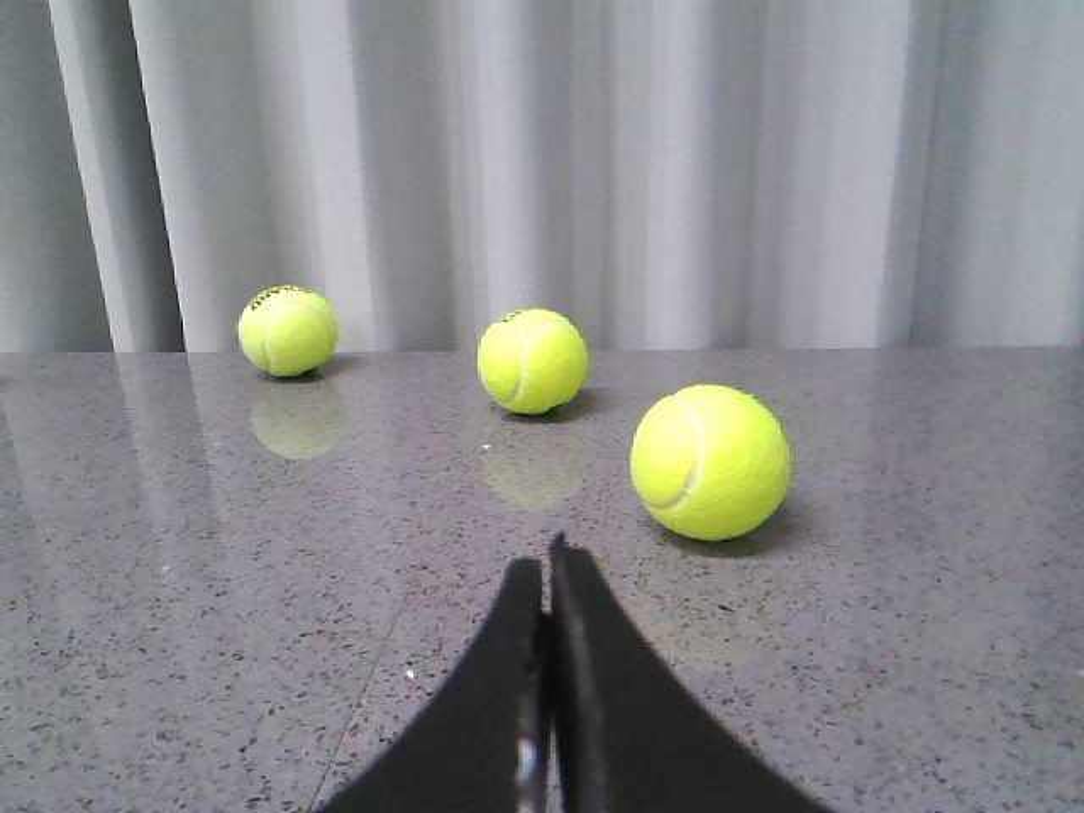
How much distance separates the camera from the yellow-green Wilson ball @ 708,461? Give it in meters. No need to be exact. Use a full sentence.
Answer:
The distance between the camera and the yellow-green Wilson ball @ 708,461 comes out to 0.33 m.
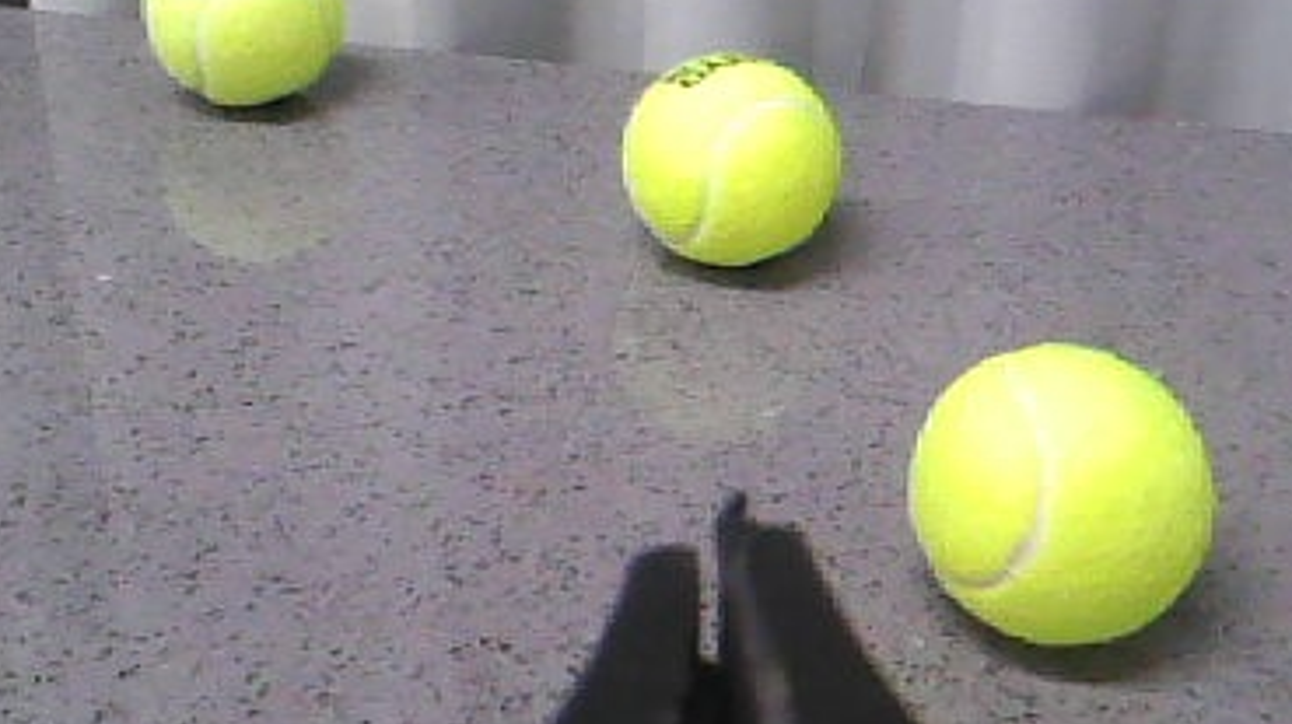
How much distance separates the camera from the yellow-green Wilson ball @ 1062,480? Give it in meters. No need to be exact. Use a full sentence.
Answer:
The distance between the camera and the yellow-green Wilson ball @ 1062,480 comes out to 0.36 m.
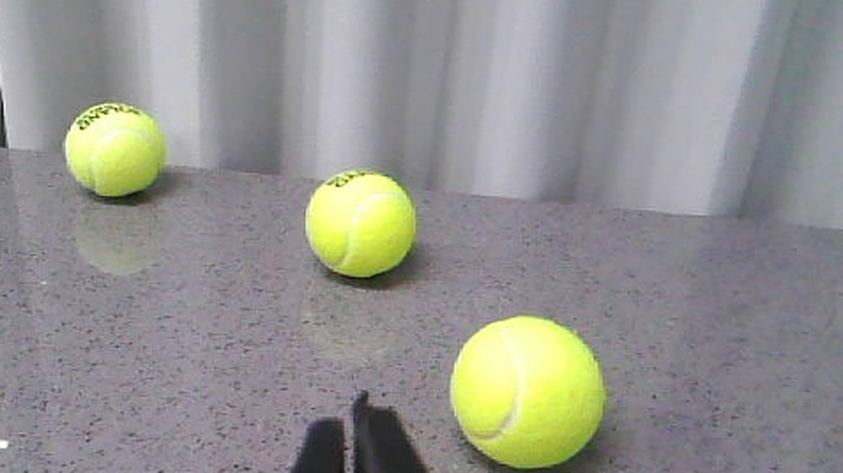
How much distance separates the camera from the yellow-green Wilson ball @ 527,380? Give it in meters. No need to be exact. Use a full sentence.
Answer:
The distance between the camera and the yellow-green Wilson ball @ 527,380 comes out to 0.37 m.
